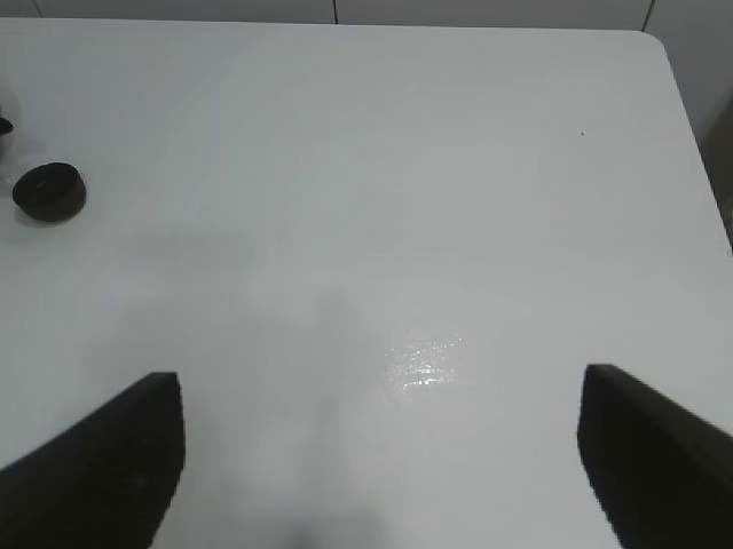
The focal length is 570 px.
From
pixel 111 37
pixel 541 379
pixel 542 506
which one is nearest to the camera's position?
pixel 542 506

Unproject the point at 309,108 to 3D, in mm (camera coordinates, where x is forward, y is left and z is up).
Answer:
(563, 56, 144)

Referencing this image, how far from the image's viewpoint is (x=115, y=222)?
0.475 meters

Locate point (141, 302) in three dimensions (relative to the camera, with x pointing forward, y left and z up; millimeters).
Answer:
(428, 167, -35)

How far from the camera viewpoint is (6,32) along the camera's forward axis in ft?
2.121

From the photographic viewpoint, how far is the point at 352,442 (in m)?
0.365

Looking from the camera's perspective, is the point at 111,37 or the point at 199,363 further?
the point at 111,37

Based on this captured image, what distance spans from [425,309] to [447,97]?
9.82 inches

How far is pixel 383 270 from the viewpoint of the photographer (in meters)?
0.444

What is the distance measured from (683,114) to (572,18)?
224 mm

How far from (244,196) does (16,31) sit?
383 mm

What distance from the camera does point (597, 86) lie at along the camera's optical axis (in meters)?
0.582

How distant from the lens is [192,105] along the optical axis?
565 millimetres

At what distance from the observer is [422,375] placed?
0.392 meters

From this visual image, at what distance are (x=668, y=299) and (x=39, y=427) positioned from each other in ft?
1.458

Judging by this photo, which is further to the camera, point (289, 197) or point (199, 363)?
point (289, 197)

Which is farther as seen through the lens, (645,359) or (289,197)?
(289,197)

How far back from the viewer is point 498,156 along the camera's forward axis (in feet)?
1.711

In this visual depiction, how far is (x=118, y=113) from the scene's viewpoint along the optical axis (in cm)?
55.9

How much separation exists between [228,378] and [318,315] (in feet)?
0.252

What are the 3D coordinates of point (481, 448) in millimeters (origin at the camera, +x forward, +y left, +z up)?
(363, -72, -122)

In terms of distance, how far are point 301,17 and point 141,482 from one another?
0.709 metres

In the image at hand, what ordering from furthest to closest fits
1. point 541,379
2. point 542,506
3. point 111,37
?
point 111,37, point 541,379, point 542,506
